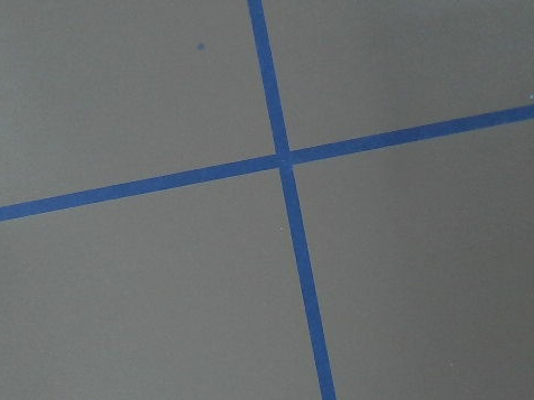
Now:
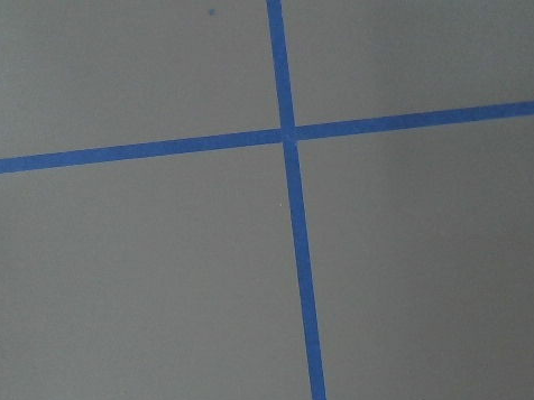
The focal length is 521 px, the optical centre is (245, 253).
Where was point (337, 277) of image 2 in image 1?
[342, 295]
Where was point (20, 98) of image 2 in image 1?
[23, 145]
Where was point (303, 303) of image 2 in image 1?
[311, 323]
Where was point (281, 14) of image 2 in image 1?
[267, 43]
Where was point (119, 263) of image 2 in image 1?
[129, 297]
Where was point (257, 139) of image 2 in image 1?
[253, 166]
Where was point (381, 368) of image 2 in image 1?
[394, 382]
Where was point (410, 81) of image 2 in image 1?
[399, 97]
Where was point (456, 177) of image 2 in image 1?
[452, 188]
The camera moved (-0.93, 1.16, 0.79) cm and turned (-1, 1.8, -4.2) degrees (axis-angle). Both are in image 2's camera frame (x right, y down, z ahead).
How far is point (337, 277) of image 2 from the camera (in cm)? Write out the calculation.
Same point in image 1: (342, 295)
Lens distortion: small
With the camera's turn undone = (342, 295) rotated by (1, -1.8, 4.2) degrees = (322, 292)
Disparity in x = 322 - 337 = -15 px
Pixels from centre = 322 - 245 = 77 px
Depth = (focal length × move right - pixels from centre × move ahead) / disparity = (521 × (-0.93) - 77 × 0.79) / (-15) = (-484.53 - 60.83) / (-15) = -545.36 / (-15) = 36.4 cm
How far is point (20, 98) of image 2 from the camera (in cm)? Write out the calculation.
Same point in image 1: (23, 145)
Lens distortion: small
With the camera's turn undone = (23, 145) rotated by (1, -1.8, 4.2) degrees = (12, 117)
Disparity in y = 117 - 98 = 19 px
Pixels from centre = 117 - 253 = -136 px
Depth = (focal length × move down - pixels from centre × move ahead) / disparity = (521 × 1.16 - (-136) × 0.79) / 19 = (604.36 - (-107.44)) / 19 = 711.8 / 19 = 37.5 cm
